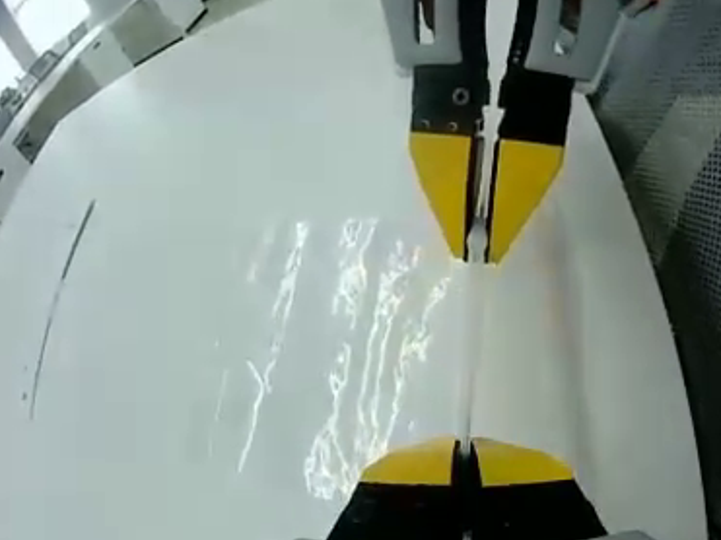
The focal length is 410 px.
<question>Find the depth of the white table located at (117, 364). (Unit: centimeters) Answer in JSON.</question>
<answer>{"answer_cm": 30.5}</answer>
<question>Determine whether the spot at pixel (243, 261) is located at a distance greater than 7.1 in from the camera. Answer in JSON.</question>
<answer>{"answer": true}</answer>
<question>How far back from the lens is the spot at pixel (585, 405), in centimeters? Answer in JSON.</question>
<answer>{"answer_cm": 16.5}</answer>
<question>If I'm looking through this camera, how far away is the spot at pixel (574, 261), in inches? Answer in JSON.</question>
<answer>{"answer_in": 7.9}</answer>
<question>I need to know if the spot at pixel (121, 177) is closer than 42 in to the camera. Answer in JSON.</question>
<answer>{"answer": true}</answer>
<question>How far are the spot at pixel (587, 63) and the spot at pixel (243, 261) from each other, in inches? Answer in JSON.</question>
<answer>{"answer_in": 10.1}</answer>
